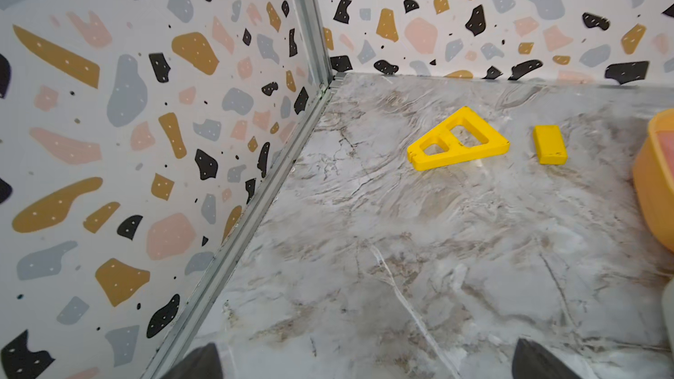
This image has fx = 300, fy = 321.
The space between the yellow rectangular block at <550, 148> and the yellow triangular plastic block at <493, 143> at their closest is 3 centimeters.
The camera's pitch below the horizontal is 48°.
